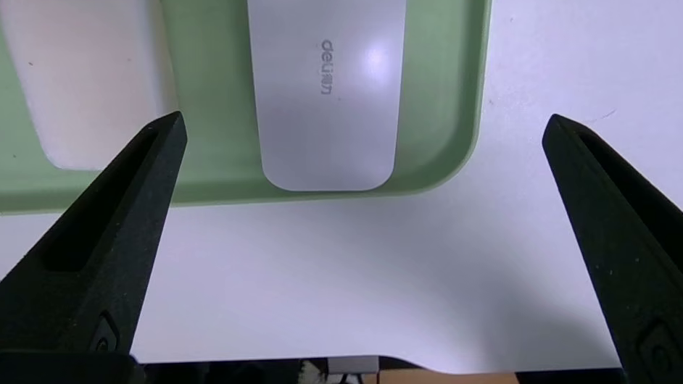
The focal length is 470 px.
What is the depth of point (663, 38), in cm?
21.7
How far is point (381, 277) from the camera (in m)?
0.284
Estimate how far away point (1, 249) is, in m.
0.277
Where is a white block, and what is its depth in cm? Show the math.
Pixel: (81, 22)
Edges: (20, 80), (168, 54)
Apparent size = sqrt((168 - 20)^2 + (80 - 54)^2) = 150 px
Actual size ≈ 6.1 cm
Distance = focal length * actual size / apparent size = 470 * 6.1 / 150 = 19.1 cm
